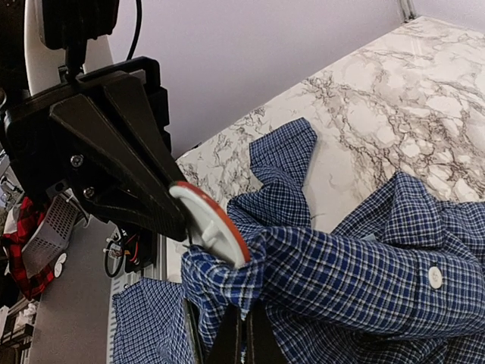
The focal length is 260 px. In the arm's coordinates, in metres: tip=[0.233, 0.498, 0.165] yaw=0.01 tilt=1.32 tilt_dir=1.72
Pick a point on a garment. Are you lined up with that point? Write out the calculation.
Garment: pixel (349, 296)
Where the gripper would land if lowered straight down: (239, 313)
Error right in the image ≈ 0.039 m
Error up in the image ≈ 0.008 m
Image right, in the arm's axes = (cos(yaw), sin(yaw)) = (cos(0.01), sin(0.01)) = (1.000, 0.010)
Image up, in the arm's axes = (-sin(yaw), cos(yaw)) = (-0.010, 1.000)
Move = error right × image right + error up × image up = 0.039 × (1.000, 0.010) + 0.008 × (-0.010, 1.000) = (0.039, 0.008) m
Goal = tip + move = (0.233, 0.498) + (0.039, 0.008) = (0.272, 0.506) m
Length of the move = √(0.039² + 0.008²) = 0.040 m
Lined up (within 0.02 m)? 0.040 ≥ 0.02, so no
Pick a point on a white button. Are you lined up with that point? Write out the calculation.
White button: pixel (435, 276)
Where the gripper would land if lowered straight down: (239, 313)
Error right in the image ≈ 0.090 m
Error up in the image ≈ 0.011 m
Image right, in the arm's axes = (cos(yaw), sin(yaw)) = (cos(0.01), sin(0.01)) = (1.000, 0.010)
Image up, in the arm's axes = (-sin(yaw), cos(yaw)) = (-0.010, 1.000)
Move = error right × image right + error up × image up = 0.090 × (1.000, 0.010) + 0.011 × (-0.010, 1.000) = (0.090, 0.012) m
Goal = tip + move = (0.233, 0.498) + (0.090, 0.012) = (0.323, 0.510) m
Length of the move = √(0.090² + 0.012²) = 0.091 m
Lined up (within 0.02 m)? 0.091 ≥ 0.02, so no
